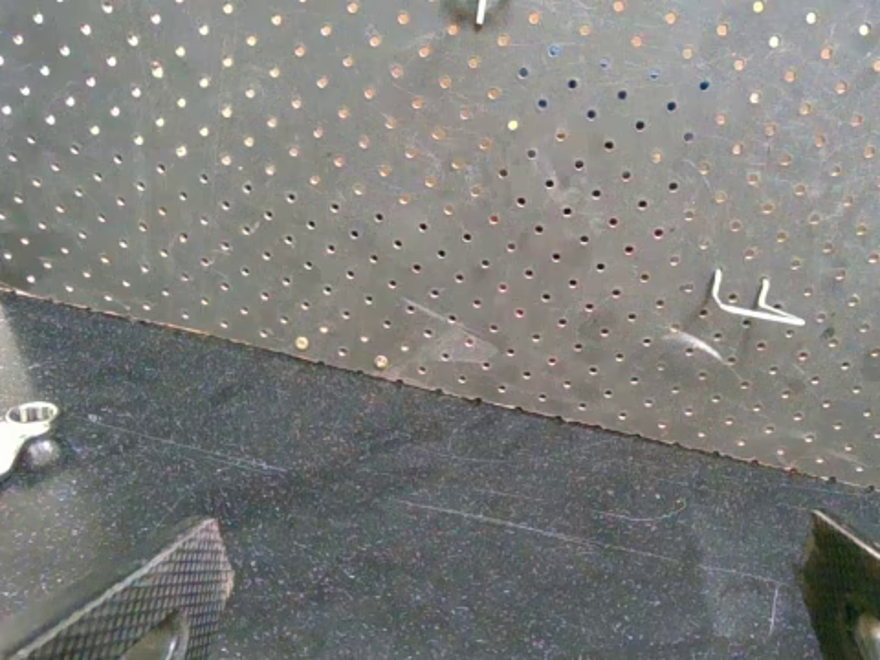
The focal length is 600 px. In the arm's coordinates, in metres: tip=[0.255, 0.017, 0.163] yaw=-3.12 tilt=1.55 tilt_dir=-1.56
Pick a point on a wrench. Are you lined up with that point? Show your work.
Wrench: pixel (28, 422)
Where the gripper would land if lowered vertically: below the image
Error right in the image: about -0.222 m
Error up in the image: about 0.158 m
Image right, in the arm's axes = (cos(yaw), sin(yaw)) = (cos(-3.12), sin(-3.12)) = (-1.000, -0.022)
Image up, in the arm's axes = (-sin(yaw), cos(yaw)) = (0.022, -1.000)
Move = error right * image right + error up * image up = -0.222 * (-1.000, -0.022) + 0.158 * (0.022, -1.000) = (0.225, -0.153) m
Goal = tip + move = (0.255, 0.017) + (0.225, -0.153) = (0.480, -0.136) m
Length of the move = sqrt(0.225^2 + (-0.153)^2) = 0.272 m
Lined up (within 0.02 m)? 0.272 >= 0.02, so no
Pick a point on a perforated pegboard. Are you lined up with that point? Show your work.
Perforated pegboard: pixel (428, 200)
Where the gripper would land if lowered vertically: below the image
Error right in the image: about -0.052 m
Error up in the image: about 0.261 m
Image right, in the arm's axes = (cos(yaw), sin(yaw)) = (cos(-3.12), sin(-3.12)) = (-1.000, -0.022)
Image up, in the arm's axes = (-sin(yaw), cos(yaw)) = (0.022, -1.000)
Move = error right * image right + error up * image up = -0.052 * (-1.000, -0.022) + 0.261 * (0.022, -1.000) = (0.058, -0.260) m
Goal = tip + move = (0.255, 0.017) + (0.058, -0.260) = (0.313, -0.243) m
Length of the move = sqrt(0.058^2 + (-0.260)^2) = 0.266 m
Lined up (within 0.02 m)? 0.266 >= 0.02, so no
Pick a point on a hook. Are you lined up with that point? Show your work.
Hook: pixel (765, 312)
Where the gripper would land if lowered vertically: below the image
Error right in the image: about 0.150 m
Error up in the image: about 0.247 m
Image right, in the arm's axes = (cos(yaw), sin(yaw)) = (cos(-3.12), sin(-3.12)) = (-1.000, -0.022)
Image up, in the arm's axes = (-sin(yaw), cos(yaw)) = (0.022, -1.000)
Move = error right * image right + error up * image up = 0.150 * (-1.000, -0.022) + 0.247 * (0.022, -1.000) = (-0.145, -0.250) m
Goal = tip + move = (0.255, 0.017) + (-0.145, -0.250) = (0.110, -0.233) m
Length of the move = sqrt((-0.145)^2 + (-0.250)^2) = 0.289 m
Lined up (within 0.02 m)? 0.289 >= 0.02, so no
